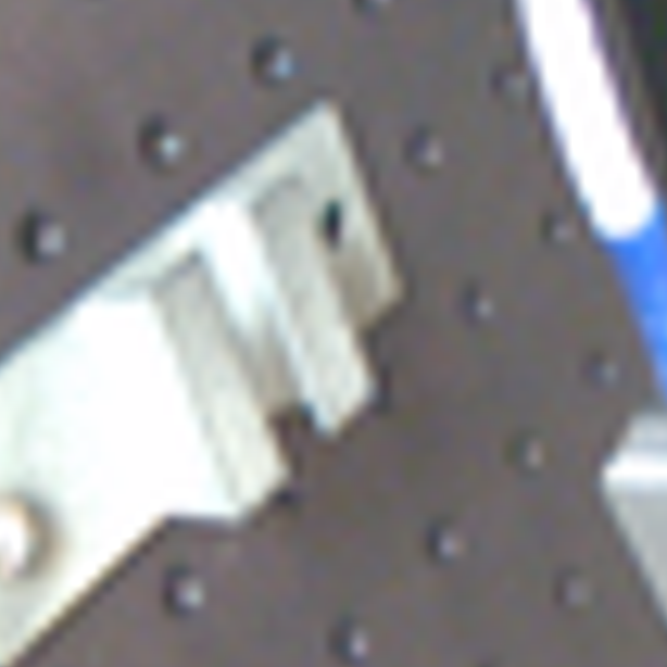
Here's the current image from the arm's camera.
- Let me know the depth of point (622, 94). Answer in m. Return JSON.
- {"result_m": 0.279}
- What's the distance between point (182, 497) and point (94, 383) (m)? Return JSON.
- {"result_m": 0.020}
- What's the camera's distance to point (522, 144) (m)? Return JSON.
- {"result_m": 0.263}
